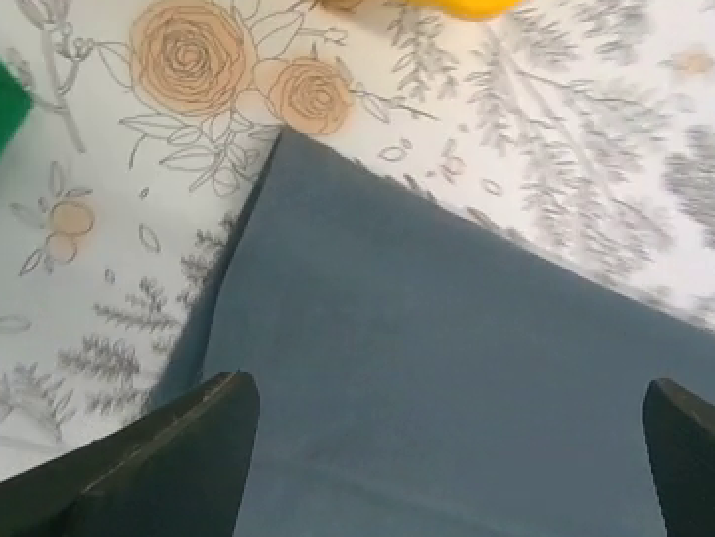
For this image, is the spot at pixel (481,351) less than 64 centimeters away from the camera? Yes.
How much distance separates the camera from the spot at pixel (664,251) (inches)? Maybe 12.0 inches.
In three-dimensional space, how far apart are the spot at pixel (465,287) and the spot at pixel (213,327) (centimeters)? They're about 9.2 centimeters apart.
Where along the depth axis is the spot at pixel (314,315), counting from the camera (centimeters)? That's 27.7 centimeters.
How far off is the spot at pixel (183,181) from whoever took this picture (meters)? I'd say 0.269 meters.
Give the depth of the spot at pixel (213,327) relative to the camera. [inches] 10.6 inches, roughly.
